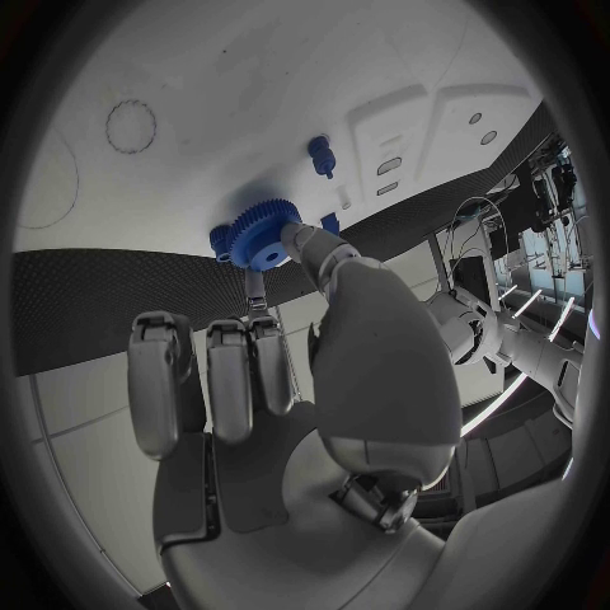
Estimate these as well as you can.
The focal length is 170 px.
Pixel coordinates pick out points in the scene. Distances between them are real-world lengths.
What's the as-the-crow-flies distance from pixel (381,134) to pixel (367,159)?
0.9 inches

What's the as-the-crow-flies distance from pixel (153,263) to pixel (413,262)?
60.4 inches

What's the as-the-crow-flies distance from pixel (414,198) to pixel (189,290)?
15.4 inches

